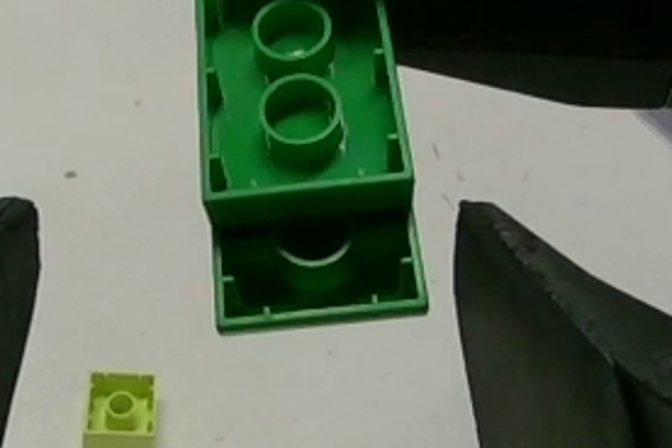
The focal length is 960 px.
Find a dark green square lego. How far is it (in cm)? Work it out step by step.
Location: (298, 69)
Edges: (201, 63), (390, 42)
Size in pixels = √((390 - 201)² + (63 - 42)²) = 190 px
Physical size ≈ 3.0 cm
Distance = focal length × physical size / size in pixels = 960 × 3.0 / 190 = 15.2 cm
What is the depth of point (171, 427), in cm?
45.3
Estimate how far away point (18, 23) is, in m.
0.642
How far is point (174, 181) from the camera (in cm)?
56.5
